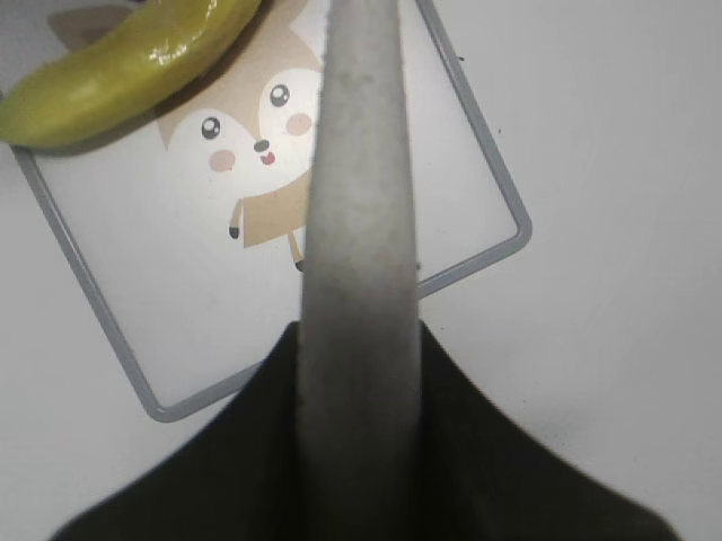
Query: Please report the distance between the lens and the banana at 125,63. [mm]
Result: ~248 mm
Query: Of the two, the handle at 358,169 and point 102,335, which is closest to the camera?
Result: the handle at 358,169
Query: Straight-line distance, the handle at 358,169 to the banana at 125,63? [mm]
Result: ~213 mm
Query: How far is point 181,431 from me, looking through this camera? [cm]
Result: ~29.9 cm
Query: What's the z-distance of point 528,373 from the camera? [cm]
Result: ~29.9 cm
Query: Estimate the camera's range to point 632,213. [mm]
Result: ~293 mm
